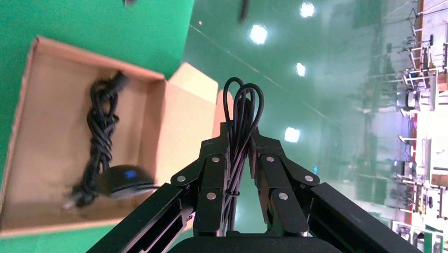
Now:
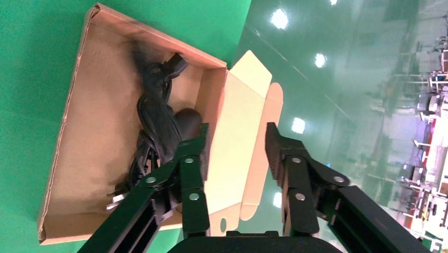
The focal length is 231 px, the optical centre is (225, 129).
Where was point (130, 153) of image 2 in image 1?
[83, 158]
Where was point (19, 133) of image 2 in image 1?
out of view
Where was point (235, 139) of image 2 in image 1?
[188, 142]
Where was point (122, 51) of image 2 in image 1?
[67, 73]
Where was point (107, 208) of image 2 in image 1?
[65, 208]
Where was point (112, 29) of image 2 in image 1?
[57, 56]
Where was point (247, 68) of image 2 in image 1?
[188, 78]
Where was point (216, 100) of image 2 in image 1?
[159, 107]
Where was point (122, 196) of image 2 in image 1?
[78, 196]
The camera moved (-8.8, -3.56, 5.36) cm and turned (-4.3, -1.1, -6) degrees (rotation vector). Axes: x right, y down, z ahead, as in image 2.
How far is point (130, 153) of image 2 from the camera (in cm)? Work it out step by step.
In image 1: (83, 158)
Lens distortion: small
With the camera's turn undone = (83, 158) rotated by (4.3, 1.1, 6) degrees = (88, 126)
Shift in x = 88 - 130 = -42 px
Pixels from centre = 88 - 225 = -137 px
Depth = (focal length * move right - pixels from centre * move ahead) / shift = (231 * (-8.8) - (-137) * 5.36) / (-42) = (-2032.8 - (-734.32)) / (-42) = -1298.48 / (-42) = 30.9 cm
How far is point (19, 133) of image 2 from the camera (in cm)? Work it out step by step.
In image 1: out of view, so can't triangulate
Estimated depth ~ 22.9 cm
